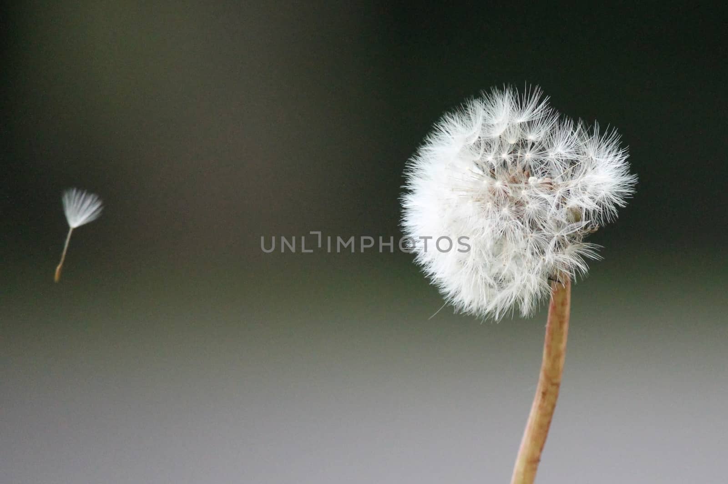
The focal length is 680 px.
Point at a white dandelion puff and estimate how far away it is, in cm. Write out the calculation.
Pixel: (512, 199)
Edge pixels: (435, 284), (582, 122)
Apparent size = sqrt((582 - 435)^2 + (284 - 122)^2) = 219 px
Real size: about 3.7 cm
Depth = focal length * real size / apparent size = 680 * 3.7 / 219 = 11.5 cm
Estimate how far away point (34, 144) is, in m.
0.144
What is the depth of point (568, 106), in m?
0.143
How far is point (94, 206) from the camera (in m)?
0.146
